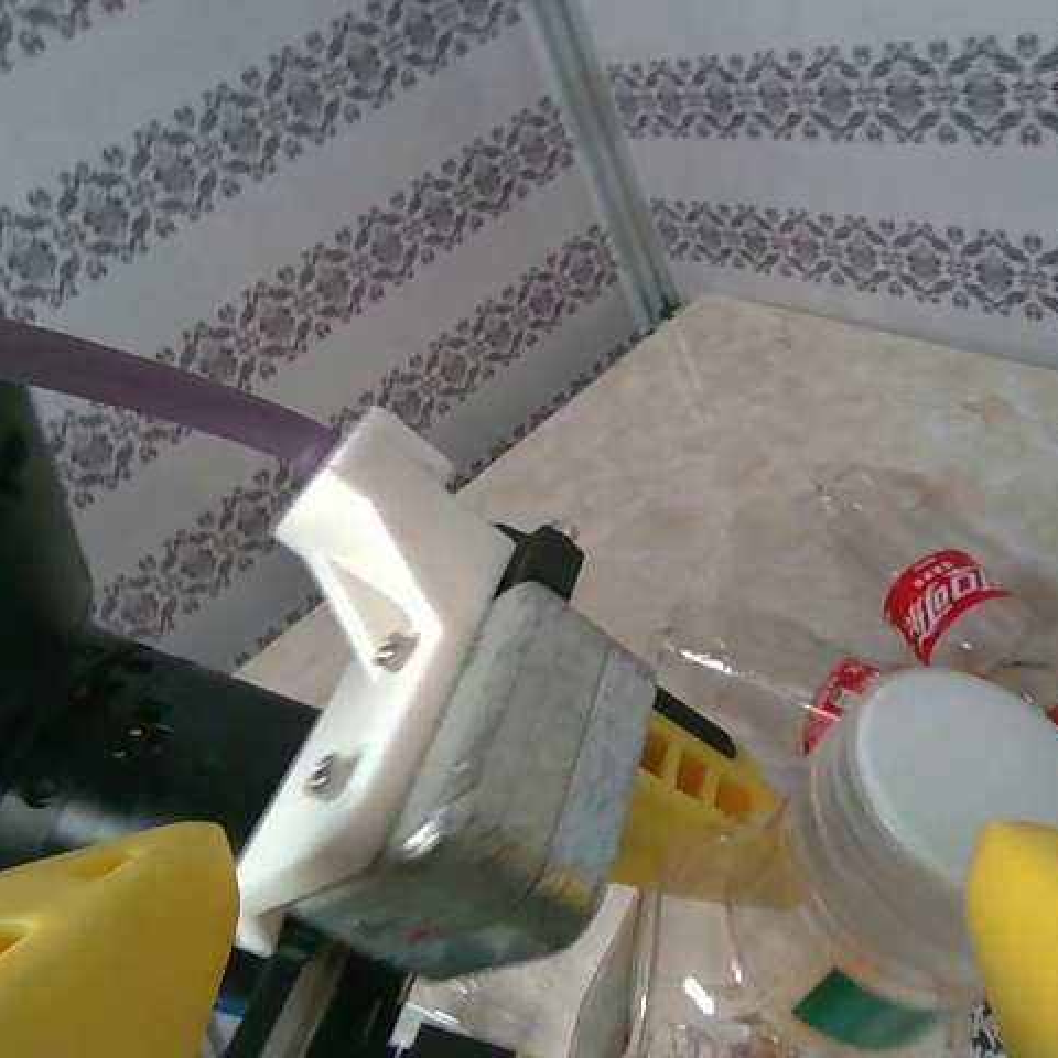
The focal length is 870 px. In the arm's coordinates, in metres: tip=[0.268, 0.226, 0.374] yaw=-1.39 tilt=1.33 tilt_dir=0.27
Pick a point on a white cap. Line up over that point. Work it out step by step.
White cap: at (940, 772)
Spot straight below the gripper: (618, 886)
Offset right in the picture ≈ 0.038 m
Offset up in the picture ≈ 0.018 m
Picture right, in the arm's axes = (cos(yaw), sin(yaw)) = (cos(-1.39), sin(-1.39)) = (0.180, -0.984)
Picture up, in the arm's axes = (-sin(yaw), cos(yaw)) = (0.984, 0.180)
Move = offset right × picture right + offset up × picture up = 0.038 × (0.180, -0.984) + 0.018 × (0.984, 0.180) = (0.025, -0.034) m
Goal = tip + move = (0.268, 0.226) + (0.025, -0.034) = (0.293, 0.192) m
Distance to move = √(0.025² + (-0.034)²) = 0.042 m
Lined up already (within 0.02 m)? 0.042 ≥ 0.02, so no
